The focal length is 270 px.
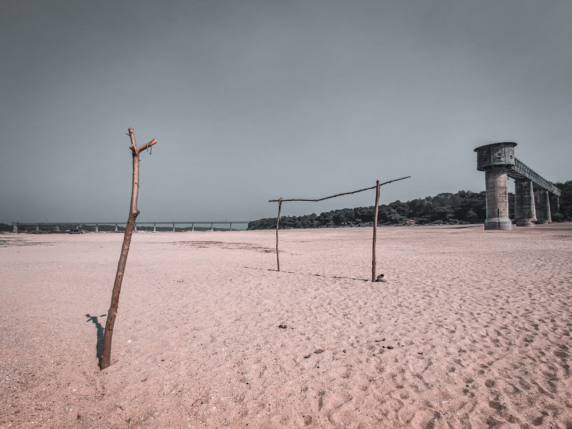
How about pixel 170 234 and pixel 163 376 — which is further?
pixel 170 234

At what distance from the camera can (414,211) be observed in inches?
2798

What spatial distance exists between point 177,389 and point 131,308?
13.0 feet

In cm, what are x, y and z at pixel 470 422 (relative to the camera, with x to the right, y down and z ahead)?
(202, 229, 298)

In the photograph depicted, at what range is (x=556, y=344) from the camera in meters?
4.69

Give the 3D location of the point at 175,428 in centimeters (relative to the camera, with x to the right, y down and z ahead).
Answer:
(-120, 232, 294)

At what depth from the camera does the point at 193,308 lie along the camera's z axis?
683 centimetres

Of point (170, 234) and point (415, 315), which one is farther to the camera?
point (170, 234)

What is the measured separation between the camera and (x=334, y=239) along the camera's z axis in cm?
3073

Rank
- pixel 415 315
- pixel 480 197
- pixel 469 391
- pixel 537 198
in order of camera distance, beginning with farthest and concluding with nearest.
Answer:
pixel 480 197, pixel 537 198, pixel 415 315, pixel 469 391

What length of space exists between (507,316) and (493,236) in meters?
25.5

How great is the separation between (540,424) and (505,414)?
0.30 metres

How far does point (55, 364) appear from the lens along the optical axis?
4141 mm

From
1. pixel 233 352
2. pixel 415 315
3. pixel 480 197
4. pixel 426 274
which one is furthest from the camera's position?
pixel 480 197

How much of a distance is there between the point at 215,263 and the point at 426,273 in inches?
380

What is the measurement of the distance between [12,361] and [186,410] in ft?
10.4

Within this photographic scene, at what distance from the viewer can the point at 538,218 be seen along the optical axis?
155ft

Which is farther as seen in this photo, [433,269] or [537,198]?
[537,198]

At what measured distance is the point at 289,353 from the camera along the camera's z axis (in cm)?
451

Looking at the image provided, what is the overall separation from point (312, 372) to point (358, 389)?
2.31 feet

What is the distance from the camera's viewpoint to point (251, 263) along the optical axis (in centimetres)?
1420

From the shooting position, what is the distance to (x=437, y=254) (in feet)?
53.6

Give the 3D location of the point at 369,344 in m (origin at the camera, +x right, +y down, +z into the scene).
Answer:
(1.48, 2.29, 4.80)
